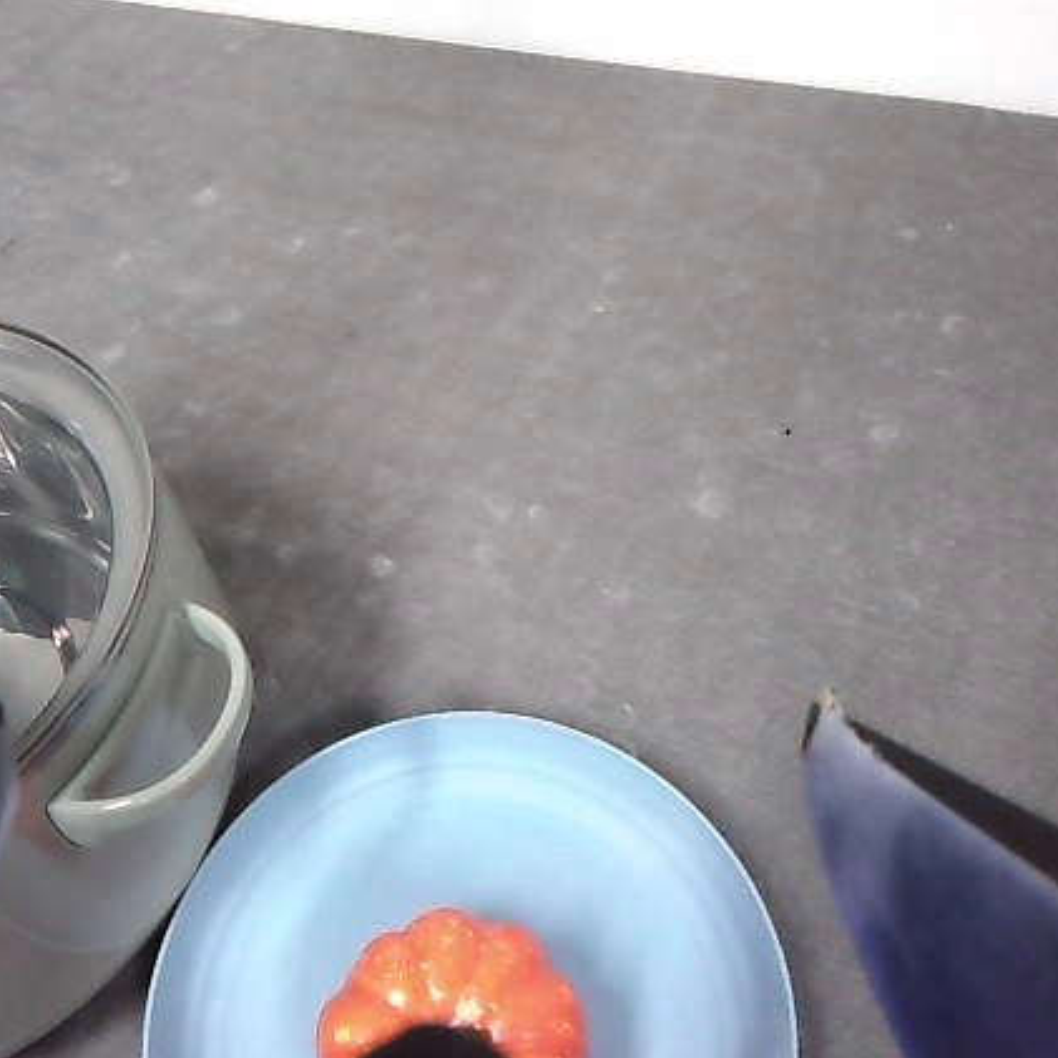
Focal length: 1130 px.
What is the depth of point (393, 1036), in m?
0.317
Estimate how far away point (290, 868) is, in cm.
40.2
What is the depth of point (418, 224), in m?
0.647
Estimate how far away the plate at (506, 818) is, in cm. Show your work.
Real size ≈ 19.3 cm
Edge pixels: (177, 916), (767, 916)
Size in pixels = 767 - 177 = 590 px
Depth = focal length · real size / size in pixels = 1130 · 19.3 / 590 = 37.0 cm
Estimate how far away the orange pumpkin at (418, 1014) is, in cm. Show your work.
Real size ≈ 7.4 cm
Edge pixels: (322, 1014), (581, 1014)
Size in pixels = 581 - 322 = 259 px
Depth = focal length · real size / size in pixels = 1130 · 7.4 / 259 = 32.3 cm
